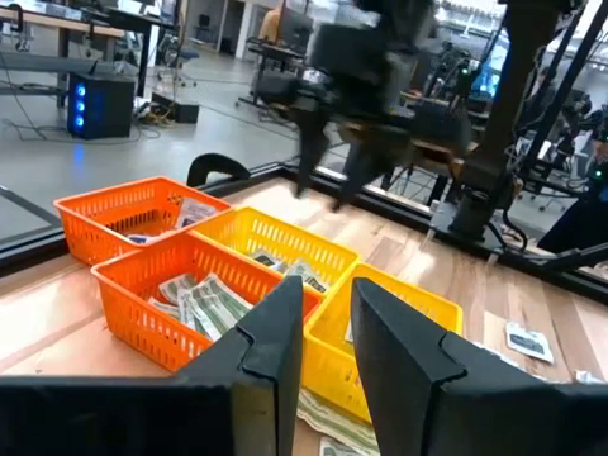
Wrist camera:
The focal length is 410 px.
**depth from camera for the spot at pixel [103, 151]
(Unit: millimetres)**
2600

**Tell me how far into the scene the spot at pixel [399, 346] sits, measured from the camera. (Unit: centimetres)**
7.1

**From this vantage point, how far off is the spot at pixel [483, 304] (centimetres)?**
52.0

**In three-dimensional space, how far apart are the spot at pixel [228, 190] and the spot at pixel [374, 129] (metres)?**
0.350

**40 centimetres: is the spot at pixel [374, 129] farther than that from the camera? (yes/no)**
no

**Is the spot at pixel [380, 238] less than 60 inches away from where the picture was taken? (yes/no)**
yes

